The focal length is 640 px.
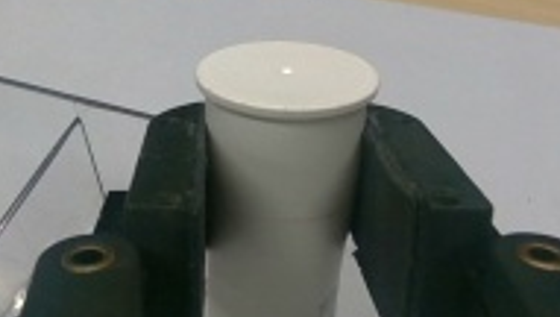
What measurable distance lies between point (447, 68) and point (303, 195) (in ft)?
0.728

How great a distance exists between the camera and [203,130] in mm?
94

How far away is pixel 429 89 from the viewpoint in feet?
0.948

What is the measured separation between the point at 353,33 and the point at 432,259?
24.8 centimetres

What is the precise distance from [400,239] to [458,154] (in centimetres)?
19.2

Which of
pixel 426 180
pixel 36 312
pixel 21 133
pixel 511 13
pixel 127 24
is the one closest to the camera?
pixel 36 312

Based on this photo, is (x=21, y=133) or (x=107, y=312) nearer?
(x=107, y=312)

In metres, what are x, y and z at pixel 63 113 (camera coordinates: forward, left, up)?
(0.146, 0.051, 0.011)

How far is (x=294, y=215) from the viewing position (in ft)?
0.311

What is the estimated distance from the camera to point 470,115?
0.279 meters

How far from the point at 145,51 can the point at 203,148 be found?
0.227m

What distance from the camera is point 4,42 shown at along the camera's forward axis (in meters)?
0.307

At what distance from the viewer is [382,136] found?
0.310 feet

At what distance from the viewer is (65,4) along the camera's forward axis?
32.8 centimetres

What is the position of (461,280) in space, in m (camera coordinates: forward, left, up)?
(0.079, -0.021, -0.014)

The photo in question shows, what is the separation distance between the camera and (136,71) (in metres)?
0.294

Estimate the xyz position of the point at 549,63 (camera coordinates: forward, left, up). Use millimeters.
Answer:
(301, -123, 44)

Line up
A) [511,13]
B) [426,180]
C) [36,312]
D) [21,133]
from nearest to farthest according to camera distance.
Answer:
[36,312] → [426,180] → [21,133] → [511,13]

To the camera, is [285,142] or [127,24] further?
[127,24]

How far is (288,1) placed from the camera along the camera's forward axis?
330mm
